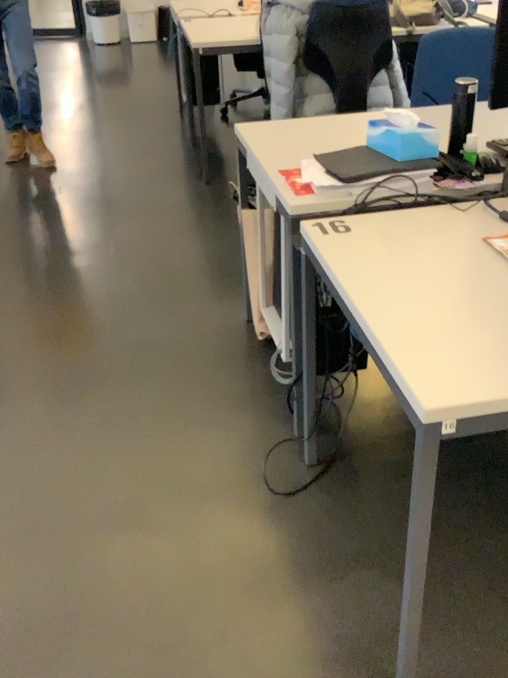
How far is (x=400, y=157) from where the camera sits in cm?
197

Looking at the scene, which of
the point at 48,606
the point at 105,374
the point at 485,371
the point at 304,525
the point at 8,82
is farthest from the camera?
the point at 8,82

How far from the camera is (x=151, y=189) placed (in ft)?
14.1

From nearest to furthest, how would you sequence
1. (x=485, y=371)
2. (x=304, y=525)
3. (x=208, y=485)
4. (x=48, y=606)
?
1. (x=485, y=371)
2. (x=48, y=606)
3. (x=304, y=525)
4. (x=208, y=485)

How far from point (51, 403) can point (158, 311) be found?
2.22 feet

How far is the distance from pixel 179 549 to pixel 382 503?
552mm

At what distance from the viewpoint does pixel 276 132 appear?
2507 mm

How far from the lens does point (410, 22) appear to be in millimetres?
4124

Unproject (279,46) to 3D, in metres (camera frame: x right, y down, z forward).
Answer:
(0.13, -1.43, 3.80)

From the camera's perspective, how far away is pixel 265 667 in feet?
5.25

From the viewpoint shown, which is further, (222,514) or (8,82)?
(8,82)

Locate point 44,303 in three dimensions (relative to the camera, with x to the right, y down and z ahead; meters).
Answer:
(-0.85, -0.14, 3.15)

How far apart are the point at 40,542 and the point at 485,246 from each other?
1.31m

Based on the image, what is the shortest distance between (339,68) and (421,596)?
8.80 feet

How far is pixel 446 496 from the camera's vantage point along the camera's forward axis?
6.71 feet

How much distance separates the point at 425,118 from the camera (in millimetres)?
2260

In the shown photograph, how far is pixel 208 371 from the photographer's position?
2.64 m

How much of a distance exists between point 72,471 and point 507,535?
3.97ft

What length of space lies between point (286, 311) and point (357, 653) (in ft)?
2.97

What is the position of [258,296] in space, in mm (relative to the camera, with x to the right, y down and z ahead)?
(14, -143, 2595)

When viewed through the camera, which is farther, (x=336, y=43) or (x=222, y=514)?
(x=336, y=43)

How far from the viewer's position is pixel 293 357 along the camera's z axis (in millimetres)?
2132

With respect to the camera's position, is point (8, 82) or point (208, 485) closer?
point (208, 485)
